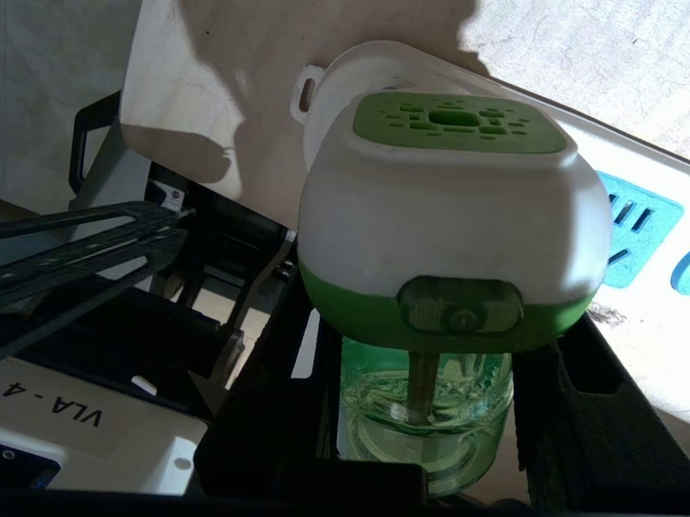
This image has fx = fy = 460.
- deeper object, the spot at pixel (263, 375) vs the spot at pixel (62, 151): spot at pixel (62, 151)
- more distant of the spot at pixel (159, 378) / the spot at pixel (667, 487): spot at pixel (159, 378)
- range to the spot at pixel (602, 87) (cm): 14
